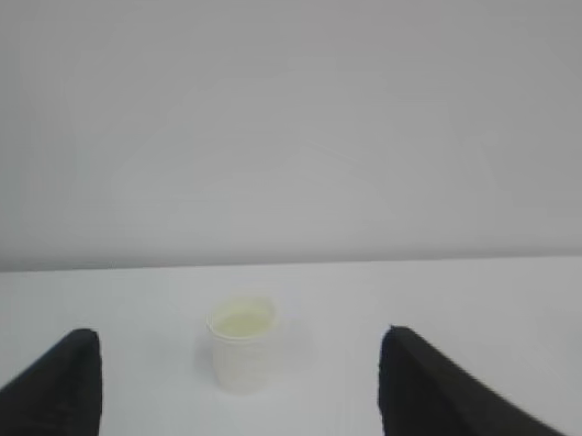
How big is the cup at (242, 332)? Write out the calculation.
Physical span ≈ 9.6 cm
Endpoints: (242, 298), (242, 393)
Span in the image = 393 - 298 = 95 px
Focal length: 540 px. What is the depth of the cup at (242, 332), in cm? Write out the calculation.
Distance = focal length × physical span / span in the image = 540 × 9.6 / 95 = 54.6 cm
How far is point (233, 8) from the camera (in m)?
0.597
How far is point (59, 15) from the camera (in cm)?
60.1
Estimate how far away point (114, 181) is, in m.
0.725
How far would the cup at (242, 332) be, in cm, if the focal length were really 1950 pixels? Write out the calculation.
Distance = focal length × physical span / span in the image = 1950 × 9.6 / 95 = 197.1 cm
